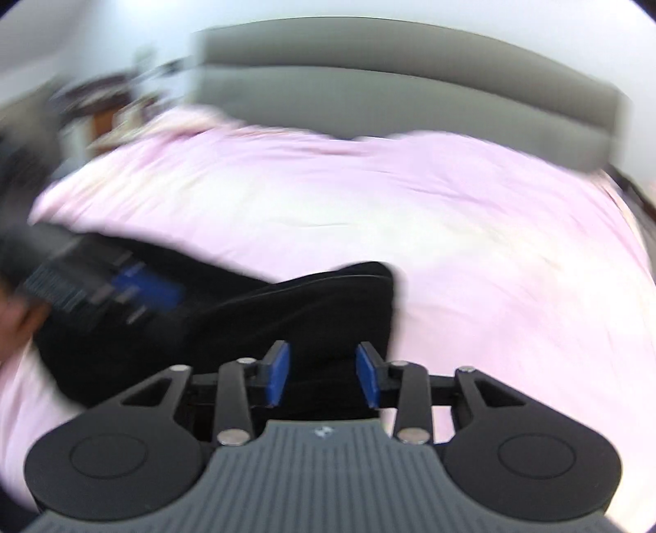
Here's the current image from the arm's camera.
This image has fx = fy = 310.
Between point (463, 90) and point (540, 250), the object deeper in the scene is point (463, 90).
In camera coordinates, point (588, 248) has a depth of forty-five centimetres.
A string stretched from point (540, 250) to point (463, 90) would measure seventy-six centimetres.
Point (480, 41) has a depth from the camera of seventy-six centimetres.
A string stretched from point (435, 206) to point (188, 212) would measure forty-eight centimetres.
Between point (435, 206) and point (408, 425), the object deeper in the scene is point (435, 206).
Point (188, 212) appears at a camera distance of fifty-four centimetres.
